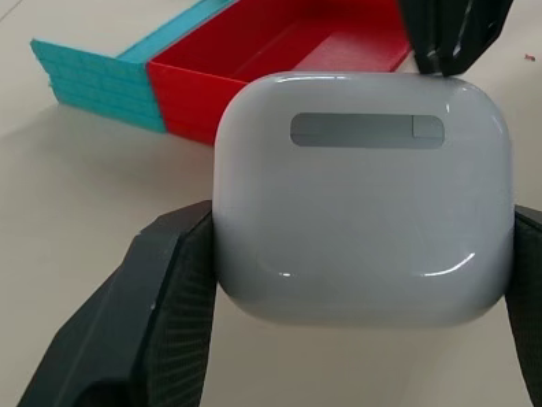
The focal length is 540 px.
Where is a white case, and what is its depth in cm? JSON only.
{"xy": [363, 198], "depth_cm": 8.9}
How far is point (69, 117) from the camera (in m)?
0.289
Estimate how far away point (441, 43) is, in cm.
9.6
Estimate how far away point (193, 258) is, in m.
0.082
